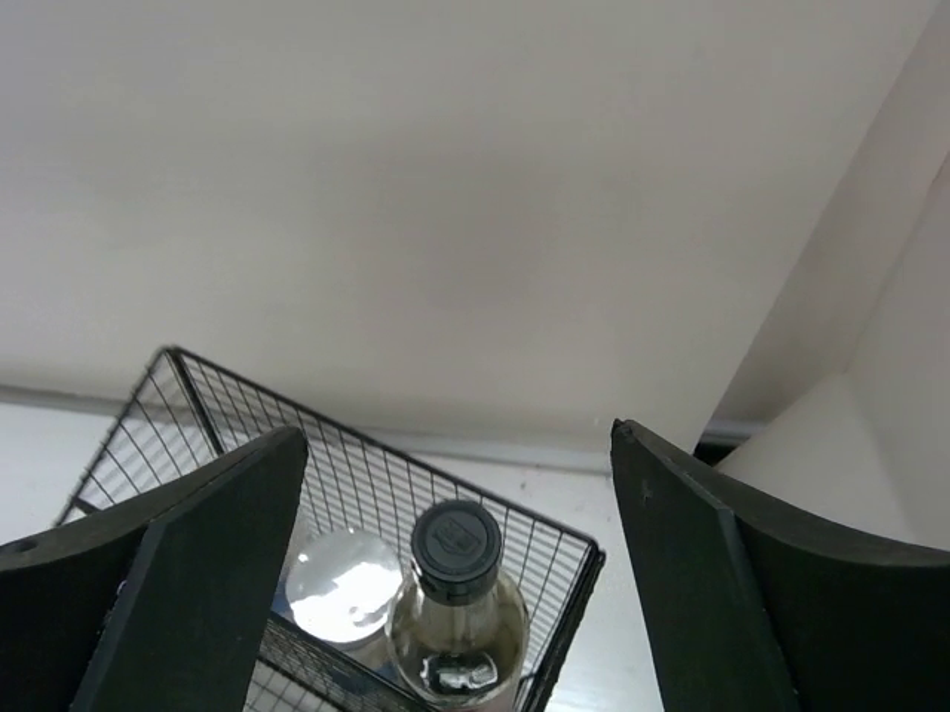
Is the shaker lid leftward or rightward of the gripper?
left
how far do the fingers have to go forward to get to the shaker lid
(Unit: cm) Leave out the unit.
1.7
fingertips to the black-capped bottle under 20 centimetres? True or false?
true
